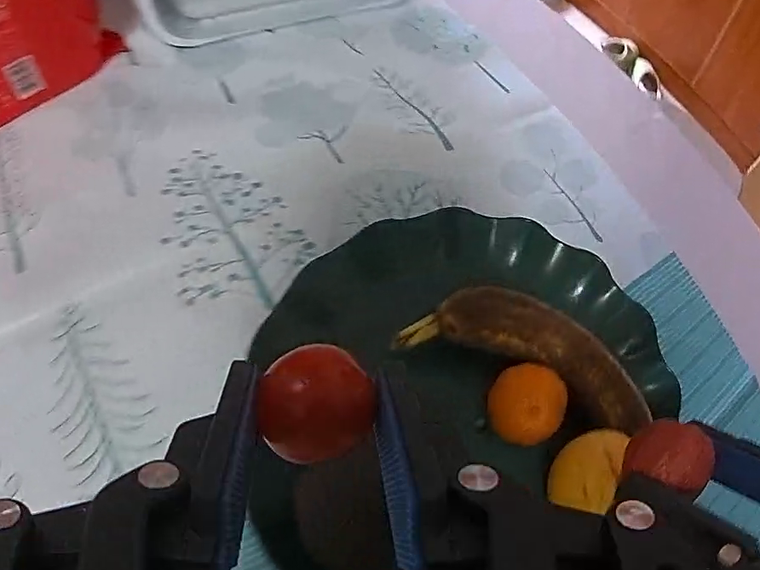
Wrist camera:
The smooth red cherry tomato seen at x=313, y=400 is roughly 3 cm across.
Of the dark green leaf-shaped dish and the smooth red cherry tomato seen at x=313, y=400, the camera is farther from the dark green leaf-shaped dish.
